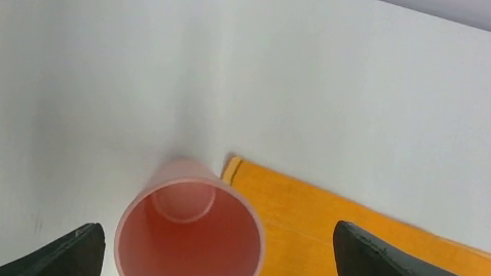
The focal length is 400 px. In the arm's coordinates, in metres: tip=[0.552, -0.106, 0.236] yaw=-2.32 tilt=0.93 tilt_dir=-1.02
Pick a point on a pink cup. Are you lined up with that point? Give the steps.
Pink cup: at (190, 236)
Spot straight below the gripper: (141, 207)
Offset right in the image ≈ 0.044 m
Offset up in the image ≈ -0.027 m
Image right, in the arm's axes = (cos(yaw), sin(yaw)) = (cos(-2.32), sin(-2.32)) = (-0.681, -0.732)
Image up, in the arm's axes = (-sin(yaw), cos(yaw)) = (0.732, -0.681)
Move = offset right * image right + offset up * image up = 0.044 * (-0.681, -0.732) + (-0.027) * (0.732, -0.681) = (-0.050, -0.014) m
Target = tip + move = (0.552, -0.106) + (-0.050, -0.014) = (0.502, -0.120) m
Distance to move = sqrt((-0.050)^2 + (-0.014)^2) = 0.052 m
Lined up (within 0.02 m)? 0.052 >= 0.02, so no
